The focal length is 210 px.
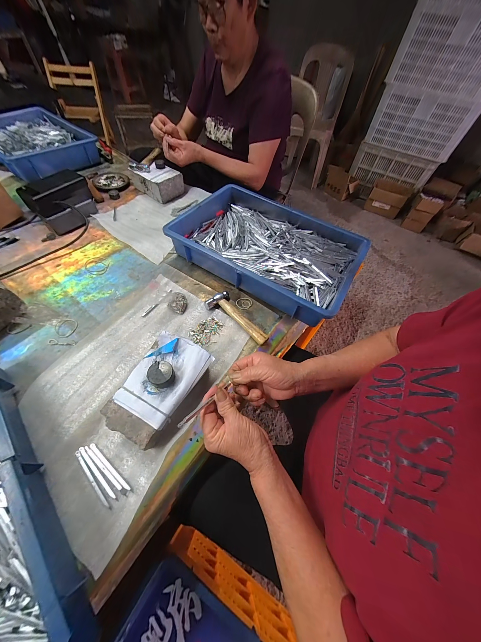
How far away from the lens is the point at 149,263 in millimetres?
532

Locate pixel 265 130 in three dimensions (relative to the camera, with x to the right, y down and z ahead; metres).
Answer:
(0.095, -0.718, 0.797)

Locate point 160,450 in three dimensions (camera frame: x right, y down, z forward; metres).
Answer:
(-0.121, 0.196, 0.319)

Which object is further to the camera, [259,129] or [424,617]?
[259,129]

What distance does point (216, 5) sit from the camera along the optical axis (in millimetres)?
442

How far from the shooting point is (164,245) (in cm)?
55.2

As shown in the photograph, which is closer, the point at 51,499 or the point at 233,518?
the point at 51,499

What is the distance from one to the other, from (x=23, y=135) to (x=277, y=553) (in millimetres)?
1318

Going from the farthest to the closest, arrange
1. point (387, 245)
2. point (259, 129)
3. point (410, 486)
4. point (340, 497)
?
1. point (387, 245)
2. point (259, 129)
3. point (340, 497)
4. point (410, 486)

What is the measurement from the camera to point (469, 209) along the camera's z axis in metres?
1.328

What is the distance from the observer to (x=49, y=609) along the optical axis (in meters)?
0.187

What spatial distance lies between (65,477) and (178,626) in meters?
0.380

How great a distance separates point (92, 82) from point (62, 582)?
2.530m

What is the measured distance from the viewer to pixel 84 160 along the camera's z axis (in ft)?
2.372

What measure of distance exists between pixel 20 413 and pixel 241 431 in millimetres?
352

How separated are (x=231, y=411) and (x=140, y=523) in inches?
7.75

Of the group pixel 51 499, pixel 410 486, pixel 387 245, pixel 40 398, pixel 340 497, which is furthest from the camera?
pixel 387 245

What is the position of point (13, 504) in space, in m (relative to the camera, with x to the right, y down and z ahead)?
(-0.240, 0.194, 0.224)

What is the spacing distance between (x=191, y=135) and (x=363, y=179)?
1259 millimetres

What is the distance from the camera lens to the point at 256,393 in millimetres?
307

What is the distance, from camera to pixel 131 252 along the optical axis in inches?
21.53

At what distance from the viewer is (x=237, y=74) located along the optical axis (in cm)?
63.8
